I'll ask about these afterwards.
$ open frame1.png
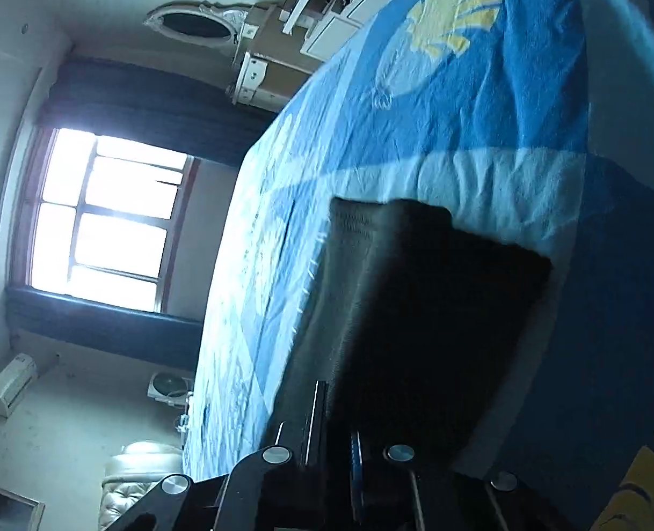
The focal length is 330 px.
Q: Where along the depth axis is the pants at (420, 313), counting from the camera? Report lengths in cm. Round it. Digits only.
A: 10
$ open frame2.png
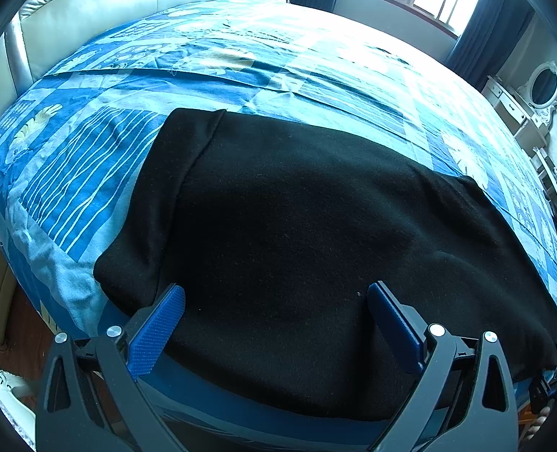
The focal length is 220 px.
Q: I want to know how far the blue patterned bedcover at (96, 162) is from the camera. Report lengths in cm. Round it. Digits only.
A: 15
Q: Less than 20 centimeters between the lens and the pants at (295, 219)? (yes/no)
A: Yes
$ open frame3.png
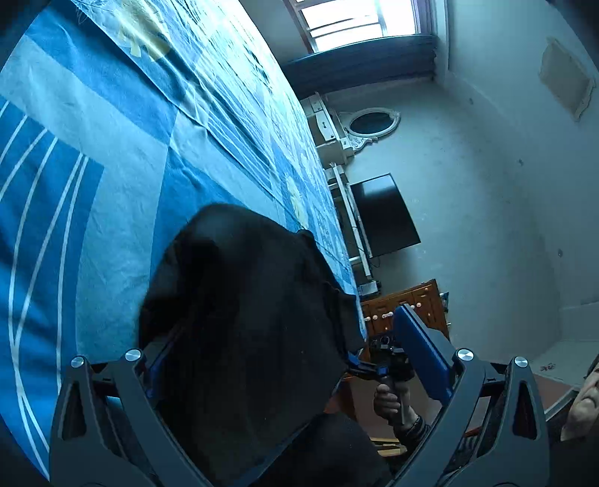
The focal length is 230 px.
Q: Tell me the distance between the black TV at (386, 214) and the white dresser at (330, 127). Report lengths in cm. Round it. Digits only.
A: 122
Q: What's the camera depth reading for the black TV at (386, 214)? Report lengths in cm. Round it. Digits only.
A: 219
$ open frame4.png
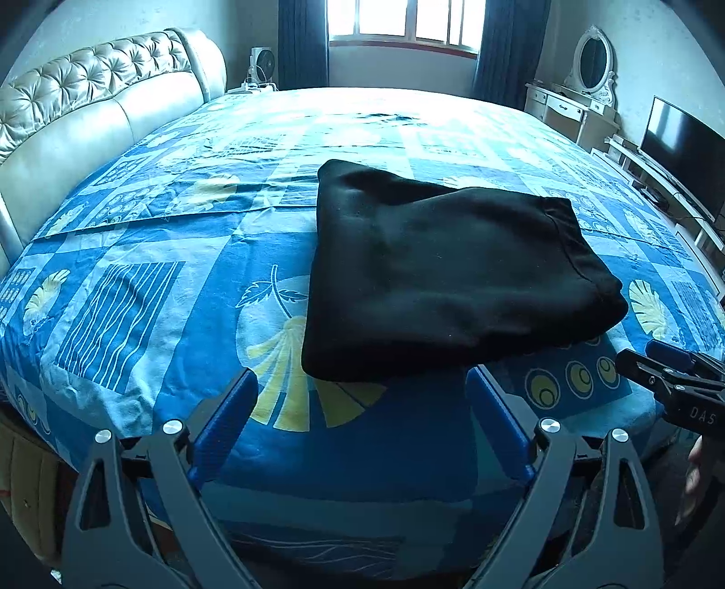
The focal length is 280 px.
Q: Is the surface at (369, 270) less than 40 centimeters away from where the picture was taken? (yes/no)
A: Yes
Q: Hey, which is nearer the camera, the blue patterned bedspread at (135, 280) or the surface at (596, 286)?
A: surface at (596, 286)
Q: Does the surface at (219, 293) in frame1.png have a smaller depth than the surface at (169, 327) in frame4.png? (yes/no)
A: No
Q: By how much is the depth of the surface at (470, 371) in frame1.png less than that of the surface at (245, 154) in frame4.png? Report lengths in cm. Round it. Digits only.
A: 38
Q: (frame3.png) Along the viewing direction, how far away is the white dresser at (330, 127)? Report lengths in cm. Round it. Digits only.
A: 248
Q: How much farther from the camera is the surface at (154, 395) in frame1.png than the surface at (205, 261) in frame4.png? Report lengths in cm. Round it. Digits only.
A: 222
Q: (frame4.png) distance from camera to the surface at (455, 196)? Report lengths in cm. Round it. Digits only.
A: 25
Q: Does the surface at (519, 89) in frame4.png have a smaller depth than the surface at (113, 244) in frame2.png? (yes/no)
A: No
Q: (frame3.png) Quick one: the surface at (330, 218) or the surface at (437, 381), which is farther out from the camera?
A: surface at (330, 218)
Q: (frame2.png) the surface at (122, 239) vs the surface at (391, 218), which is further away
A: surface at (391, 218)
